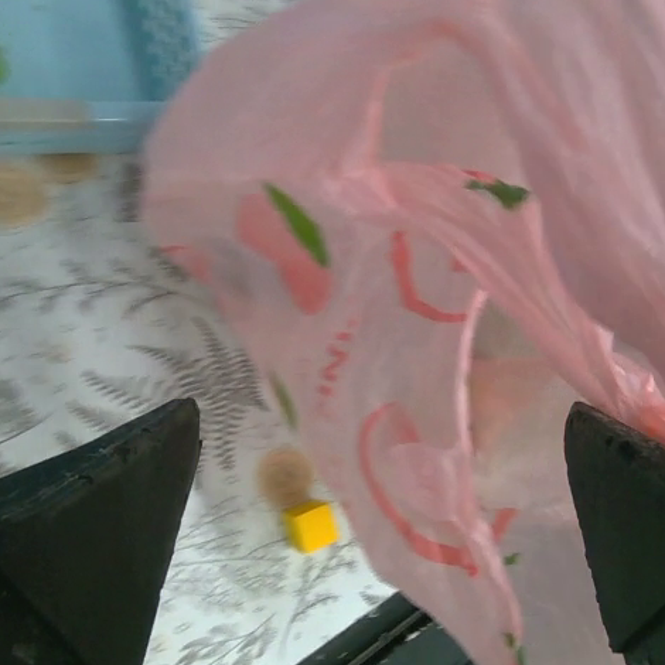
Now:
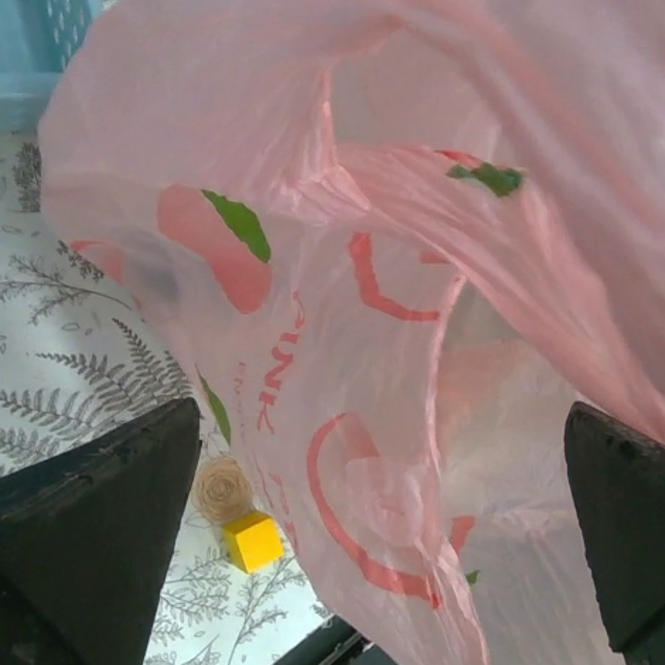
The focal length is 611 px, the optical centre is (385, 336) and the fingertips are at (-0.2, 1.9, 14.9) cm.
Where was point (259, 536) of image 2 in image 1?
[316, 521]
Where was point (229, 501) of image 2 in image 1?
[289, 488]
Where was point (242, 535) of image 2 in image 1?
[301, 518]
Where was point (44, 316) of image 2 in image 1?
[136, 312]
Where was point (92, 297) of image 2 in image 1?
[176, 298]
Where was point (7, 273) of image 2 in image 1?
[107, 274]
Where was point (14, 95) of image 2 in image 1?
[120, 120]
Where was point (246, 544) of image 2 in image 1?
[305, 526]
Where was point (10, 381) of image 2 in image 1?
[107, 367]
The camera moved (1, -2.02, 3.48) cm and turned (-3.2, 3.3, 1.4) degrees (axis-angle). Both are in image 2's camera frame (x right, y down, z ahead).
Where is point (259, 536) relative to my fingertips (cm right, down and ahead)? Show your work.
Same point in image 1: (316, 521)
Lens distortion: small
With the camera's turn undone = (316, 521) rotated by (3.2, -3.3, -1.4) degrees = (286, 488)
Parallax in y = 488 − 536 = -48 px
Pixels from centre = 488 − 336 = 152 px
Depth = (focal length × move down − pixels from centre × move ahead) / parallax = (611 × (-2.02) − 152 × 3.48) / (-48) = (-1234.22 − 528.96) / (-48) = -1763.18 / (-48) = 36.7 cm
Right of the camera = (x − centre x) × depth / focal length = (259 − 385) × 36.7 / 611 = -7.6 cm
Down from the camera = (y − centre y) × depth / focal length = (536 − 336) × 36.7 / 611 = 12.0 cm
From the fingertips = (right, down, depth) − fingertips = (-7.6, 12.0, 36.7) − (-0.2, 1.9, 14.9) = (-7.4, 10.1, 21.8) cm
Would the fingertips close on that exact spot? no
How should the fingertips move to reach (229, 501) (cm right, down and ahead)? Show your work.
Same point in image 1: (289, 488)
Lens distortion: small
With the camera's turn undone = (289, 488) rotated by (3.2, -3.3, -1.4) degrees = (257, 456)
Parallax in y = 456 − 501 = -45 px
Pixels from centre = 456 − 336 = 120 px
Depth = (focal length × move down − pixels from centre × move ahead) / parallax = (611 × (-2.02) − 120 × 3.48) / (-45) = (-1234.22 − 417.6) / (-45) = -1651.82 / (-45) = 36.7 cm
Right of the camera = (x − centre x) × depth / focal length = (229 − 385) × 36.7 / 611 = -9.4 cm
Down from the camera = (y − centre y) × depth / focal length = (501 − 336) × 36.7 / 611 = 9.9 cm
From the fingertips = (right, down, depth) − fingertips = (-9.4, 9.9, 36.7) − (-0.2, 1.9, 14.9) = (-9.2, 8.0, 21.8) cm
Would the fingertips close on that exact spot? no
